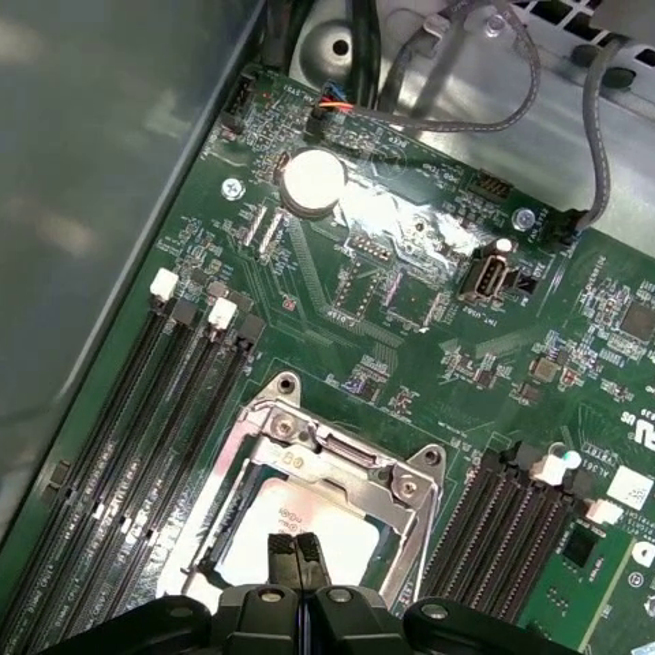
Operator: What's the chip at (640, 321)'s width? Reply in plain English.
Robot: The width across the chip at (640, 321) works out to 1.1 centimeters.
